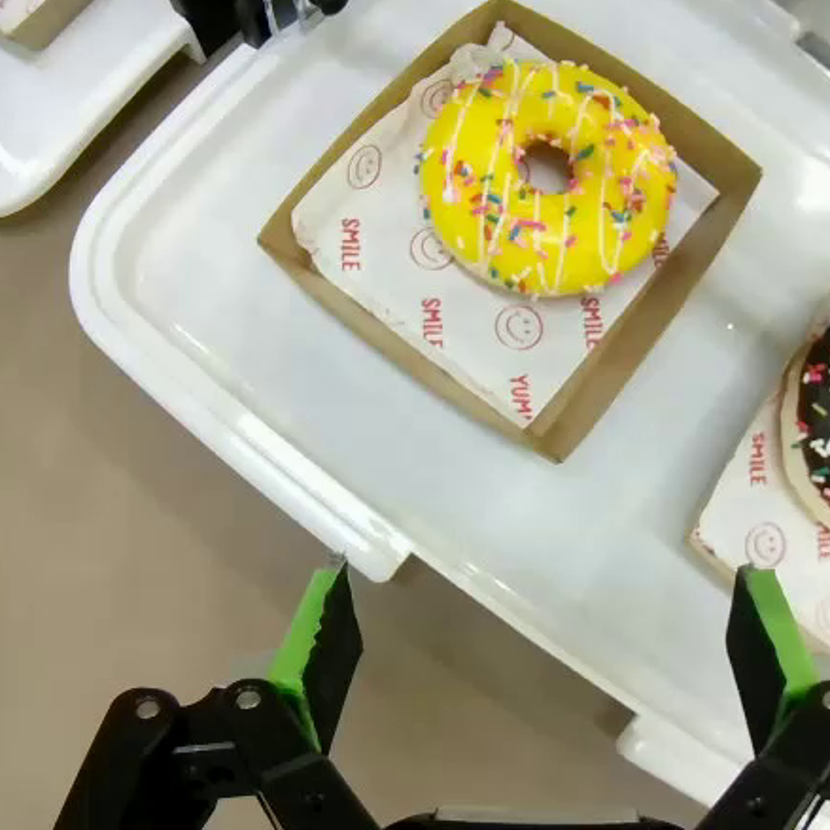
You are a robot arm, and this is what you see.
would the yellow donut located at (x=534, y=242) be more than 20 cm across No.
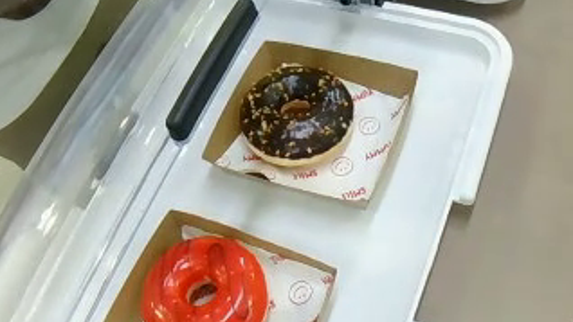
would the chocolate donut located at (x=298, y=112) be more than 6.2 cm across Yes.
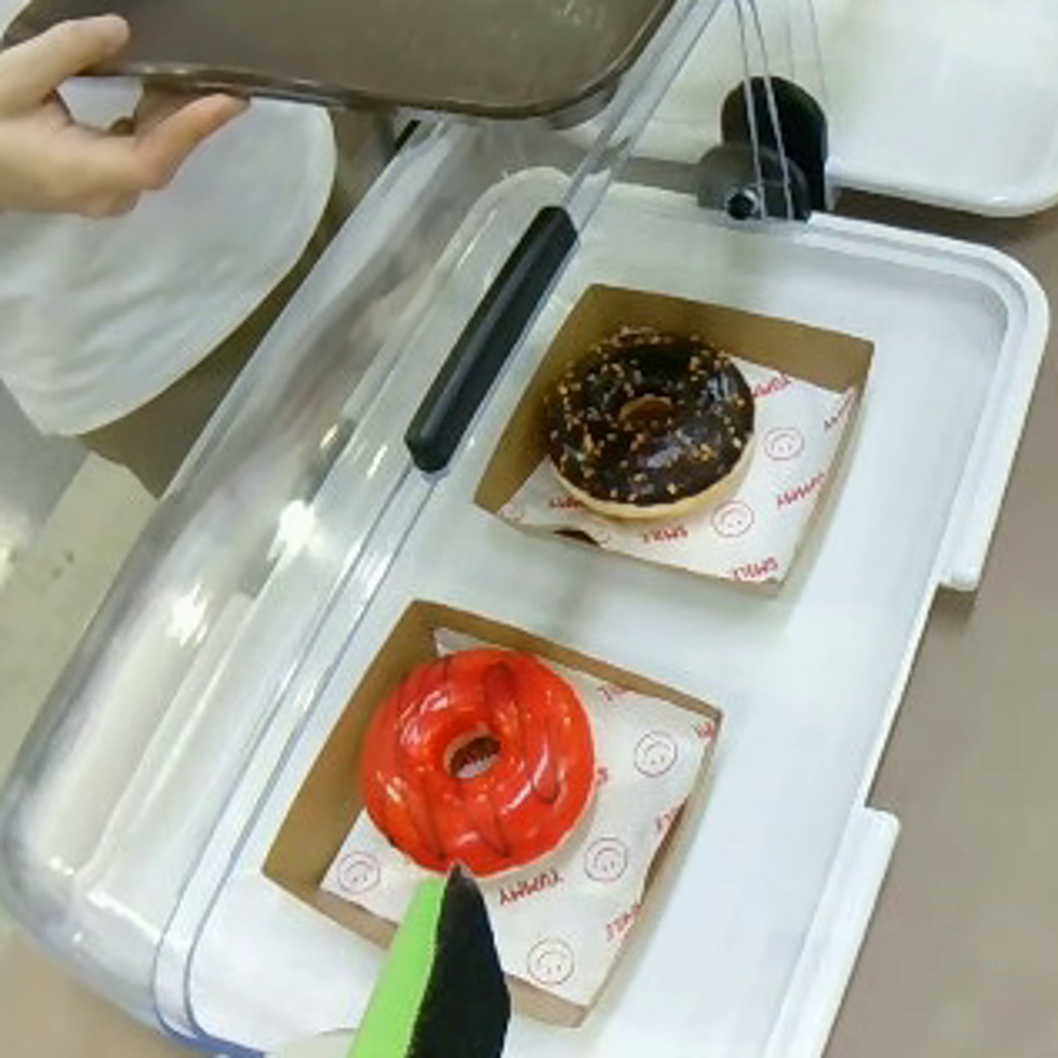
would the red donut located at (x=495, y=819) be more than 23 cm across No.
